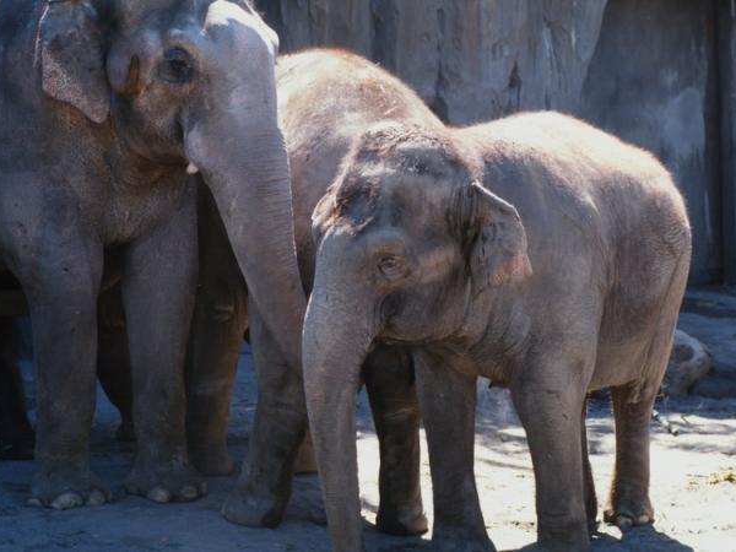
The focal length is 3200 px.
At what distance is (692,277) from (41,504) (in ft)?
44.8

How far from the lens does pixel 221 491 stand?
38.4 ft

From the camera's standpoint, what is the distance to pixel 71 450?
36.6ft

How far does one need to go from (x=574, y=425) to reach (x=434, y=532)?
745 millimetres

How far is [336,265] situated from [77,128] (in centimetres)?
295

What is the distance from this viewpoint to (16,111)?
37.4ft

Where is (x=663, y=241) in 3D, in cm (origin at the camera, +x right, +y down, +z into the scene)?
(99, -12, 1079)

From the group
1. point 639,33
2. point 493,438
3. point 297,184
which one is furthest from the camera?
point 639,33

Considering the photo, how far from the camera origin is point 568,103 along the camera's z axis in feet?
69.4

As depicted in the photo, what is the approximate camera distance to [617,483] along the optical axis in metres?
11.1

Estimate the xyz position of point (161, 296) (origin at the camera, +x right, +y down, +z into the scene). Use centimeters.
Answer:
(-74, 7, 1152)

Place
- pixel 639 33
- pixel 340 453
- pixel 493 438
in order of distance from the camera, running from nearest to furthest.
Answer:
pixel 340 453 < pixel 493 438 < pixel 639 33

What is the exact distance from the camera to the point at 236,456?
1313 centimetres

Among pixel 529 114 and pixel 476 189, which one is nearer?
pixel 476 189

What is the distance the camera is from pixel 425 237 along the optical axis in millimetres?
8822

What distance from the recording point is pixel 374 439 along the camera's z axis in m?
14.0

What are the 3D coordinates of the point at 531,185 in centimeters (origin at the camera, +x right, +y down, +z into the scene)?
(49, -27, 960)

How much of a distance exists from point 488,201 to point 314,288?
0.56 m

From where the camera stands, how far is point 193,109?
35.0ft

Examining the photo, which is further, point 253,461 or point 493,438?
point 493,438

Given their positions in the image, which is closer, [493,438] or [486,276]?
[486,276]

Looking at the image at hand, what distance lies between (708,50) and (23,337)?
672 cm

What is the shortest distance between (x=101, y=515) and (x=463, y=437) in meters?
1.47
